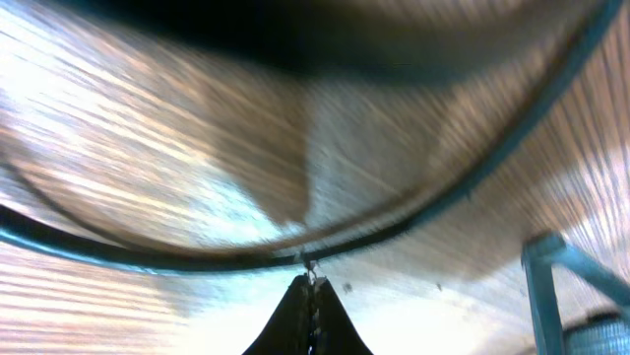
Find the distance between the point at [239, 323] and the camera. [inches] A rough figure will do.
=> I'd say 5in.
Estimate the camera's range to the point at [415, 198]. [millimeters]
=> Approximately 103mm.
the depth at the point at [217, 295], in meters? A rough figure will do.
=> Estimated at 0.12m.
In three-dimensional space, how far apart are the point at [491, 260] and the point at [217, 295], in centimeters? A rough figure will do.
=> 13cm or so.
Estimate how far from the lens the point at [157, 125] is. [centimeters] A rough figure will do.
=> 6cm.
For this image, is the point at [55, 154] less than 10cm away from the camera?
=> Yes.
